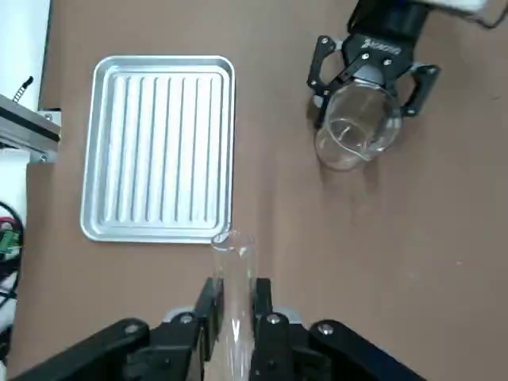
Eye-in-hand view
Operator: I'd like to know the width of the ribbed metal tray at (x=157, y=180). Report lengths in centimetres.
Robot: 20.2 centimetres
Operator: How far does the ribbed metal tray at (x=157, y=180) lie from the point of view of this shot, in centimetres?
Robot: 41.8 centimetres
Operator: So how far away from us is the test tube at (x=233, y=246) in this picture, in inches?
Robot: 5.4 inches
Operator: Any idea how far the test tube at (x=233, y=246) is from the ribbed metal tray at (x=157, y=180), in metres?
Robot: 0.310 metres
